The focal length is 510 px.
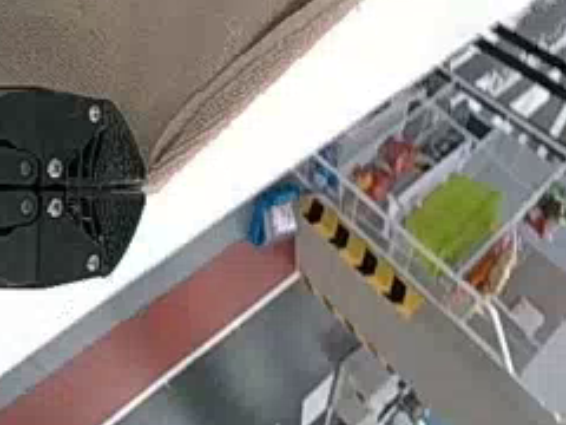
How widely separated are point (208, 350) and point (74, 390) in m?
0.985

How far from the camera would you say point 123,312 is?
7.332ft

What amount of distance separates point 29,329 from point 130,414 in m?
2.820

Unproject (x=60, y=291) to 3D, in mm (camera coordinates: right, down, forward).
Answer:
(-218, 77, 522)

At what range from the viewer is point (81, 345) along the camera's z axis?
7.174 ft

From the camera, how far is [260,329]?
3.682 m

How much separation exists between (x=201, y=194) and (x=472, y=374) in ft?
6.551

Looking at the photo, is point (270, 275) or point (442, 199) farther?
point (270, 275)

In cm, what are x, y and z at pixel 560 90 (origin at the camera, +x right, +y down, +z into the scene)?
(131.7, -57.7, 231.5)

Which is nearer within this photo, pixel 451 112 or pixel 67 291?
pixel 67 291

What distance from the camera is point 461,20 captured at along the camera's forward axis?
720 mm

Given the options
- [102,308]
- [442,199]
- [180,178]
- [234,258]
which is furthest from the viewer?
[234,258]

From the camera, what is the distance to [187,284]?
2.458 meters

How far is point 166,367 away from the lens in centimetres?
294.0

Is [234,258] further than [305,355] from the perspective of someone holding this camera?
No

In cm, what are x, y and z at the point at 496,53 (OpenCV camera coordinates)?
(107.1, -79.9, 245.9)

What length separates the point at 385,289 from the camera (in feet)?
7.800

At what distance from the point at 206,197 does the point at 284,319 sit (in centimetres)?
343.8

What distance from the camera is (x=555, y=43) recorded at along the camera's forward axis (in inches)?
153.69

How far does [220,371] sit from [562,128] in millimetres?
5948

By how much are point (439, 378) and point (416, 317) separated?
398mm

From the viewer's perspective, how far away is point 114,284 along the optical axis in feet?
1.899

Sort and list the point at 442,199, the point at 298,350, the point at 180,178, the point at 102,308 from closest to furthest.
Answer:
the point at 180,178 → the point at 442,199 → the point at 102,308 → the point at 298,350
